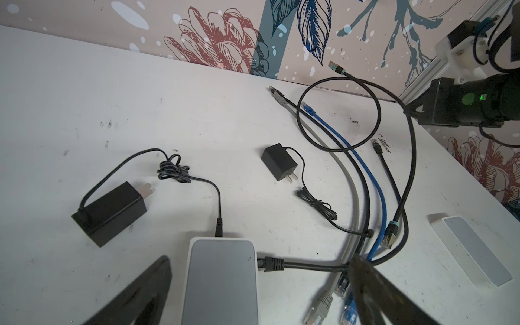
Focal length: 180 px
| the black plug at (111,213) left or right of hand | left |
| depth to the black plug at (111,213) (mm) | 167 |
